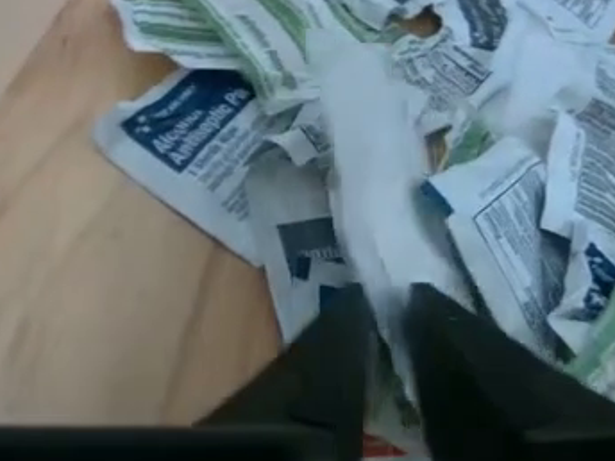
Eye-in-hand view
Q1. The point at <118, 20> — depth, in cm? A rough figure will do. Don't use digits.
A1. Fifteen centimetres

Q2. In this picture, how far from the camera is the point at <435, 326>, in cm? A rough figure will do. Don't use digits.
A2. Nine centimetres

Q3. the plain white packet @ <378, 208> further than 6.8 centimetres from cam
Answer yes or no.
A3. Yes

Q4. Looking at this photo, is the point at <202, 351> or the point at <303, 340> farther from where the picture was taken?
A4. The point at <202, 351>

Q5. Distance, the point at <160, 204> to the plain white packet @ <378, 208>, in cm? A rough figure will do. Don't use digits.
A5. Five centimetres

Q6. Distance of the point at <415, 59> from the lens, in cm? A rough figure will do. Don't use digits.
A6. Seventeen centimetres

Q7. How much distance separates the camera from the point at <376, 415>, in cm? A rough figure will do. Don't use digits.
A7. Eleven centimetres

